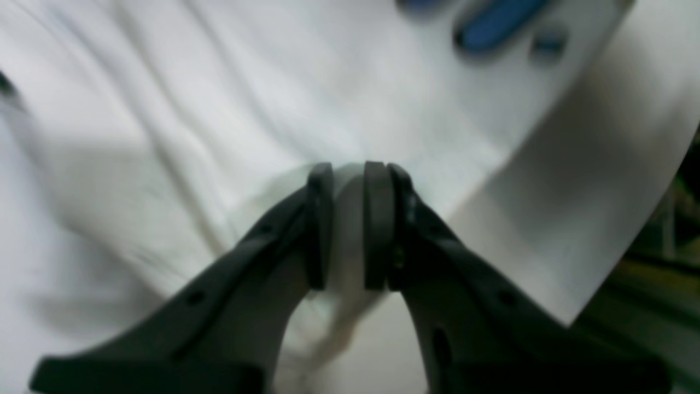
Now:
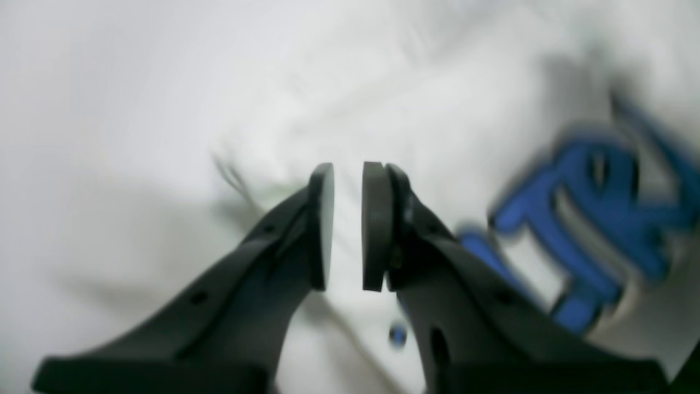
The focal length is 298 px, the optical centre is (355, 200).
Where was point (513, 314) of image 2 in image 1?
on the gripper
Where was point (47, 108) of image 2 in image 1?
out of view
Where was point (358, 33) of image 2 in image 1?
out of view
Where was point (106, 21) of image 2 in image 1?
out of view
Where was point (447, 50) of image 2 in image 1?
out of view
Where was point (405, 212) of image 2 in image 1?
on the gripper
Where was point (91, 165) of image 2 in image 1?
out of view
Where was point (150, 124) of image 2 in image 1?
out of view
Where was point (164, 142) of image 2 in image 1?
out of view
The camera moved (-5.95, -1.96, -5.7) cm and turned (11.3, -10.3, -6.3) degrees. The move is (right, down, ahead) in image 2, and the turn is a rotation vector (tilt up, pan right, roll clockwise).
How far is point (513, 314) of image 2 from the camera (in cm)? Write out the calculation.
In image 1: it moves with the camera, so can't triangulate
Depth ~ 5.8 cm
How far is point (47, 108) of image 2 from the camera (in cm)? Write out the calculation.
In image 1: out of view, so can't triangulate
Depth ~ 25.0 cm
